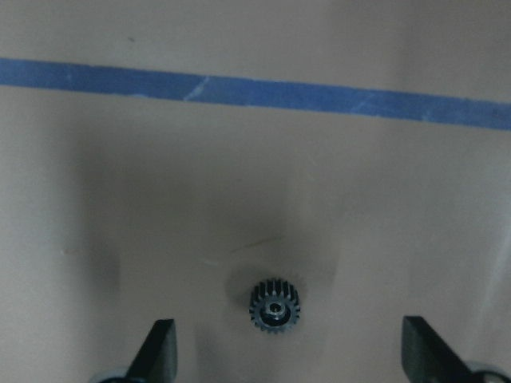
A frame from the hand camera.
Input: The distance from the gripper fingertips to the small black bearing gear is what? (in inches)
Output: Measured from the fingertips, the small black bearing gear is 0.3 inches away.
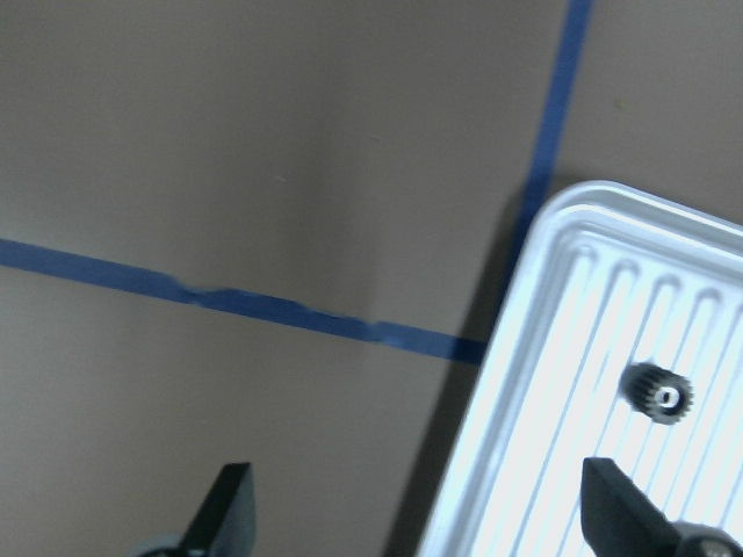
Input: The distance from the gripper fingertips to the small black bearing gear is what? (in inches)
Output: Measured from the fingertips, the small black bearing gear is 4.8 inches away.
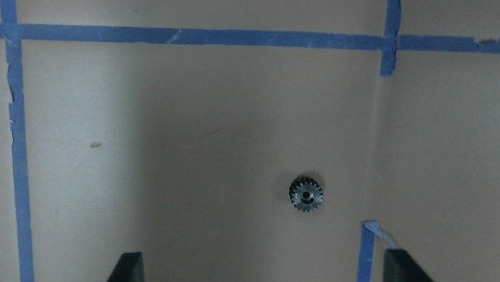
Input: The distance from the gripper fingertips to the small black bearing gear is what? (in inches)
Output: Measured from the fingertips, the small black bearing gear is 4.4 inches away.
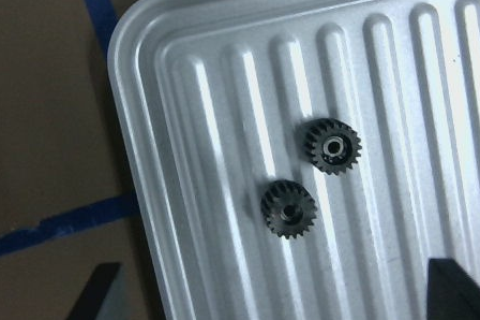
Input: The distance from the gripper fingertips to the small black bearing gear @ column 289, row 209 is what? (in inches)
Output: Measured from the fingertips, the small black bearing gear @ column 289, row 209 is 1.9 inches away.
